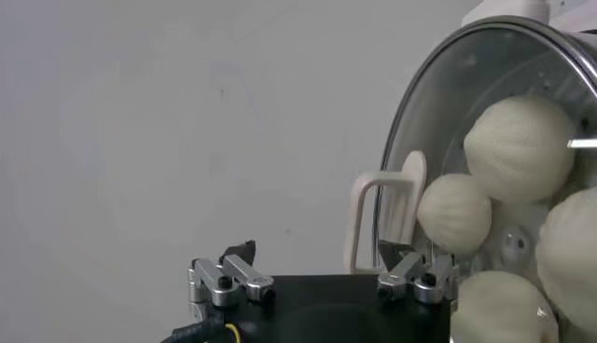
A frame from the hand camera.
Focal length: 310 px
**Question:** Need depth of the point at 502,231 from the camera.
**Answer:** Approximately 25.7 cm.

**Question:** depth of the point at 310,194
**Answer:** 52.7 cm, roughly.

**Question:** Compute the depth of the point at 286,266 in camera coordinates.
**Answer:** Its depth is about 53.2 cm.

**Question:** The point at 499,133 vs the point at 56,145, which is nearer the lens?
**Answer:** It's the point at 499,133.

